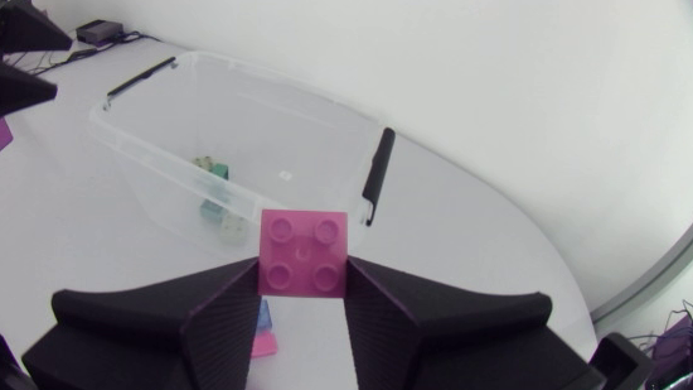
[INFO] the pink duplo brick distance to camera: 9.9 centimeters
[INFO] the pink duplo brick width, estimated: 3.1 centimeters
[INFO] estimated depth of the black handle: 22.3 centimeters
[INFO] spatial distance the black handle located at (377,174) to the pink duplo brick located at (306,251): 14.0 centimeters
